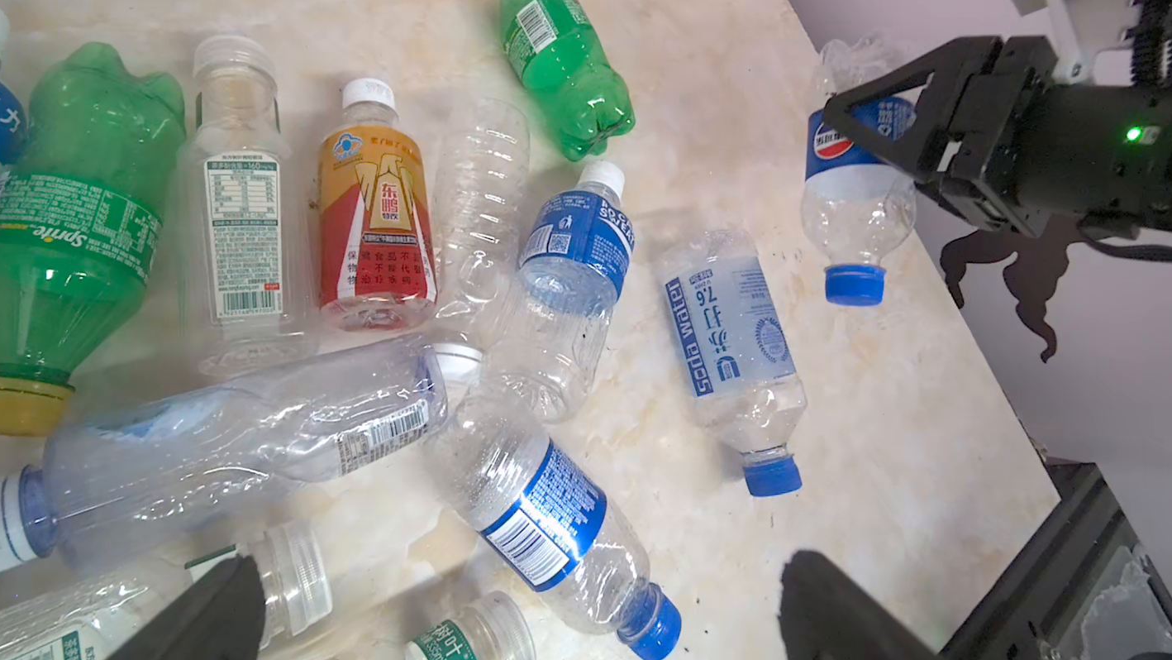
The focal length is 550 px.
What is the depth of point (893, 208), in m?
0.318
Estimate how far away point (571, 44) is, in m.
0.380
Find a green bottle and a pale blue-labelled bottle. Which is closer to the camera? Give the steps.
Green bottle: at (64, 243), depth ≈ 21.9 cm
Pale blue-labelled bottle: at (747, 391), depth ≈ 34.7 cm
Comparison: 21.9 < 34.7
Answer: green bottle
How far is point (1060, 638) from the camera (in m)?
0.438
